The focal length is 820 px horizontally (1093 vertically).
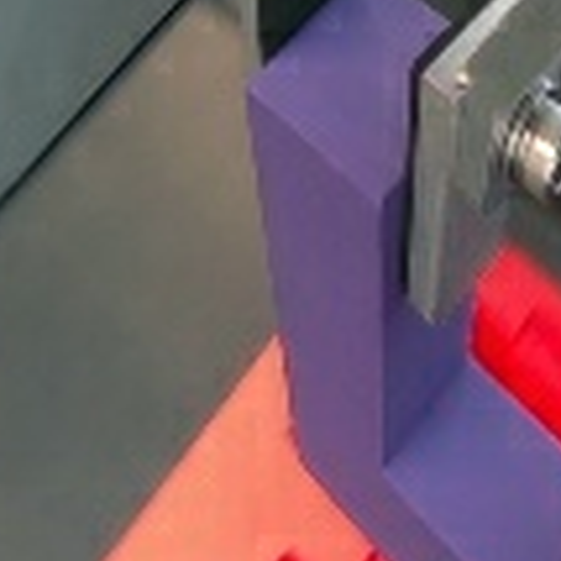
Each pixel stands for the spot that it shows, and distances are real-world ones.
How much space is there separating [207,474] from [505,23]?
0.315 meters

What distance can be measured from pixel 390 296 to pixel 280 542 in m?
0.259

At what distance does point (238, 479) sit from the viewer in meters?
0.399

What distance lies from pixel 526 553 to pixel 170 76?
45.1cm

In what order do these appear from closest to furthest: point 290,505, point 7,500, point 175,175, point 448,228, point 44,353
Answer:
point 448,228
point 290,505
point 7,500
point 44,353
point 175,175

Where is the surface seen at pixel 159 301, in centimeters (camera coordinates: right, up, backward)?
(-7.3, -1.0, -50.6)

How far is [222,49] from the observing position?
57.5 cm

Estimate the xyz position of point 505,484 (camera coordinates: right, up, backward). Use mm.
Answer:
(48, -33, -171)

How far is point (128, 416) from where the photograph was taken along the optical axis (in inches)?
18.90

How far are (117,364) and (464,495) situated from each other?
0.350 meters

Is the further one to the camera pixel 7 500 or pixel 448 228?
pixel 7 500

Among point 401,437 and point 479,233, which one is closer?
point 479,233

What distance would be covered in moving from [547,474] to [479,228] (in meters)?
0.061

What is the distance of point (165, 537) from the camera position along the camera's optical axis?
0.393 meters

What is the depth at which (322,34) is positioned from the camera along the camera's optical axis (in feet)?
0.462

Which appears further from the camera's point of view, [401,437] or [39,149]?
[39,149]

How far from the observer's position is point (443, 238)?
0.411 ft

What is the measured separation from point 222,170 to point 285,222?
39.0 centimetres

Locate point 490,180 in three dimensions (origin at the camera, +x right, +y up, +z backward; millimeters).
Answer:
(29, 10, -112)

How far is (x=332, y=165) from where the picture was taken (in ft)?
0.424

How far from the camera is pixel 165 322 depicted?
50.1 centimetres

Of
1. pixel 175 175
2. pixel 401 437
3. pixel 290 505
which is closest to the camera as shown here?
pixel 401 437

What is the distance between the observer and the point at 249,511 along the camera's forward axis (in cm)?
39.2
